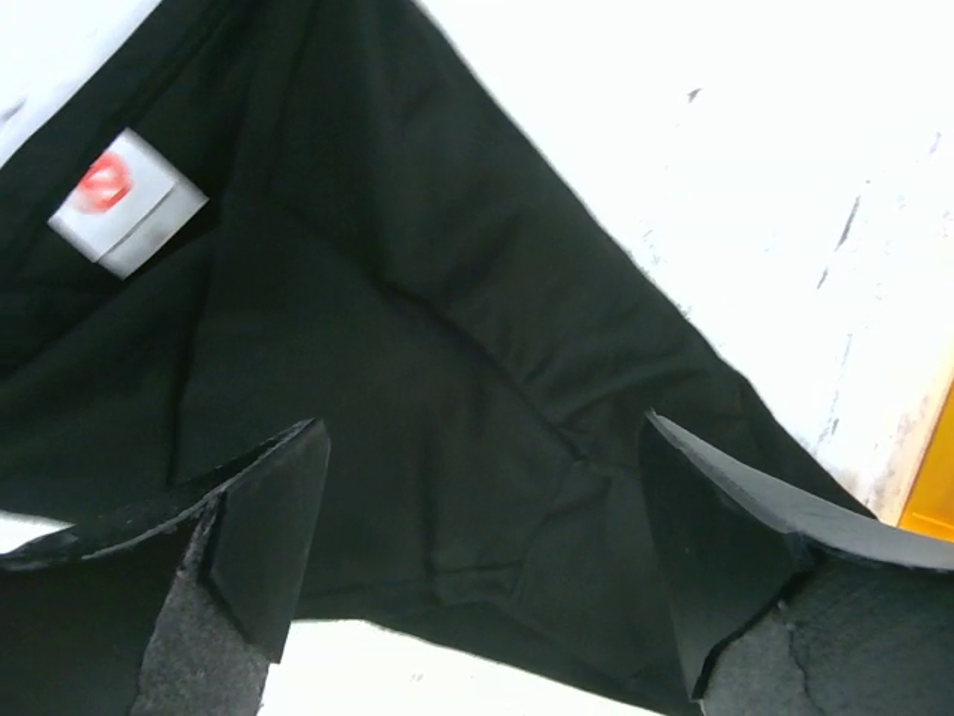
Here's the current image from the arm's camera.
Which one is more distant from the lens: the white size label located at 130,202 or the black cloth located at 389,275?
the black cloth
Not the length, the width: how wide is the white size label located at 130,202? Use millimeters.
33 mm
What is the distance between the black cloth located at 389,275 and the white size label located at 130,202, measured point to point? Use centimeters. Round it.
8 cm
